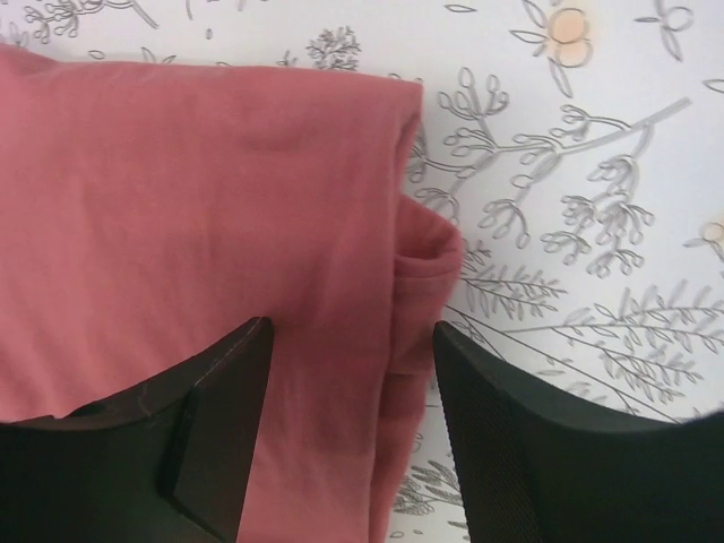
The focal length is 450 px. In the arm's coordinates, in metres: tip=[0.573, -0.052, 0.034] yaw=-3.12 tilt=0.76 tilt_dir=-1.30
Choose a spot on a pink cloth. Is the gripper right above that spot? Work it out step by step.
Pink cloth: pixel (182, 203)
Going straight down, the gripper lands at: (349, 329)
Gap right in the image ~ -0.058 m
Gap up in the image ~ 0.041 m
Image right, in the arm's axes = (cos(yaw), sin(yaw)) = (cos(-3.12), sin(-3.12)) = (-1.000, -0.022)
Image up, in the arm's axes = (-sin(yaw), cos(yaw)) = (0.022, -1.000)
Move = gap right * image right + gap up * image up = -0.058 * (-1.000, -0.022) + 0.041 * (0.022, -1.000) = (0.059, -0.040) m
Target = tip + move = (0.573, -0.052) + (0.059, -0.040) = (0.632, -0.092) m
Distance to move = sqrt(0.059**2 + (-0.040)**2) = 0.071 m
Lined up (within 0.02 m)? 0.071 >= 0.02, so no
